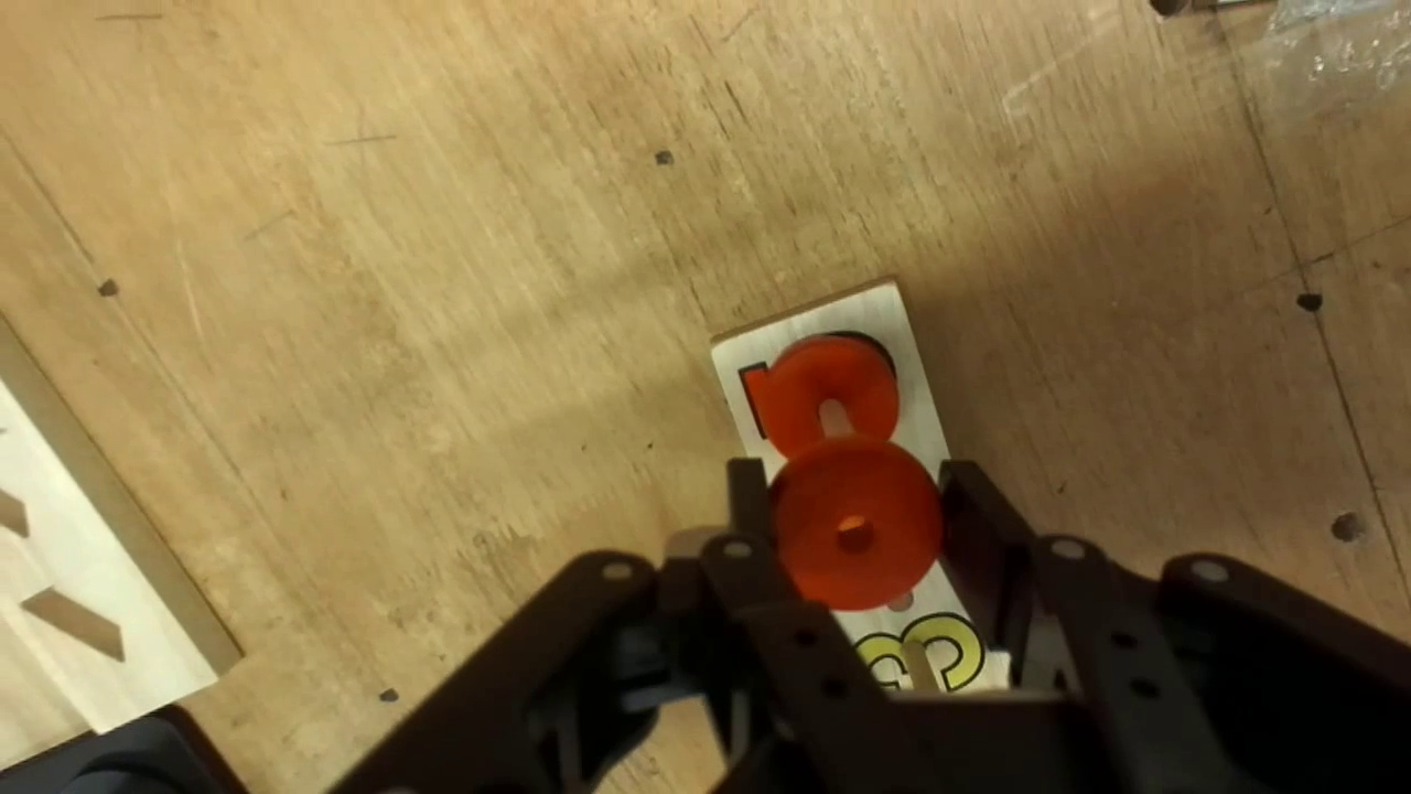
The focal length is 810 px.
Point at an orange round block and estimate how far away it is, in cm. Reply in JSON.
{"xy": [854, 497], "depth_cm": 16.3}
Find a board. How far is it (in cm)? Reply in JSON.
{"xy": [904, 632], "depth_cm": 24.7}
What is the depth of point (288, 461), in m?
0.251
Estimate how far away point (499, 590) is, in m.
0.259
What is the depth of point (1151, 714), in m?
0.083
